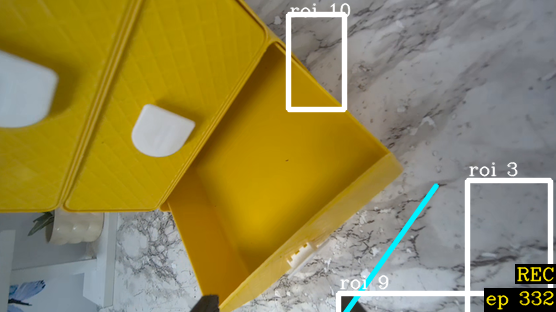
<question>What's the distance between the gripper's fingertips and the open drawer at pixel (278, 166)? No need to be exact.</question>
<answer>I estimate 0.15 meters.</answer>
